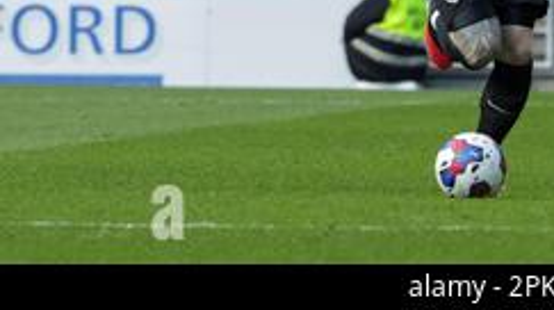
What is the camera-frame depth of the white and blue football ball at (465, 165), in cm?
1359.4
